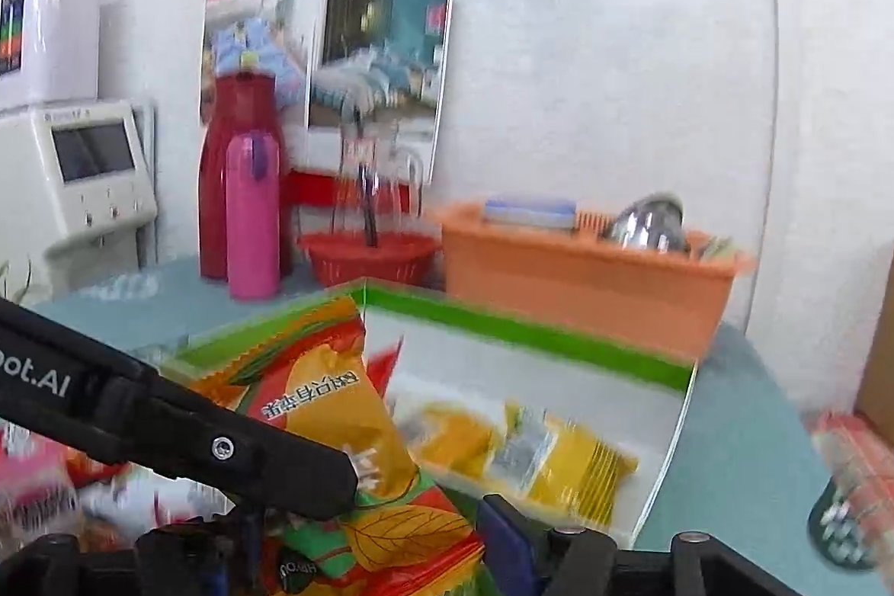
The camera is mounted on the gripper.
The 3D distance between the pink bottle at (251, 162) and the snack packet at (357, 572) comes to 56.3 centimetres.
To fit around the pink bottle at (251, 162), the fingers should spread 6.3 centimetres.
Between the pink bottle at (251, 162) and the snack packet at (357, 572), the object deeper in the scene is the pink bottle.
